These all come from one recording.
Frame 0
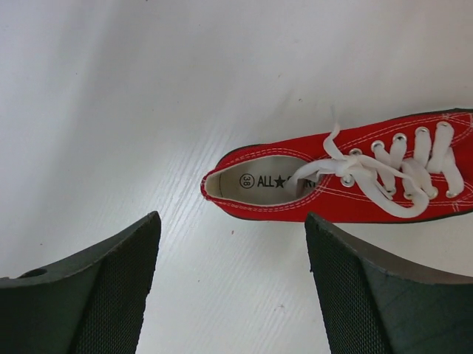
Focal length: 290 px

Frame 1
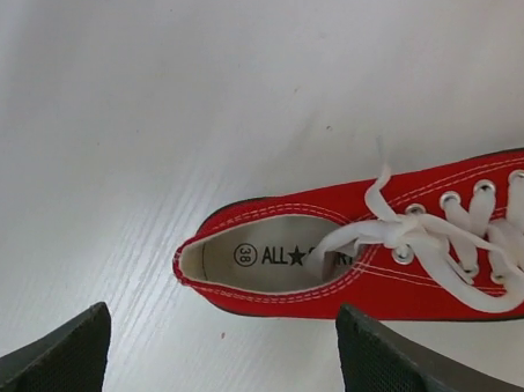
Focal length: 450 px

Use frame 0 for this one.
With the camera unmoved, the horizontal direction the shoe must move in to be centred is left.
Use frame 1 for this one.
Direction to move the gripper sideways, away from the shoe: left.
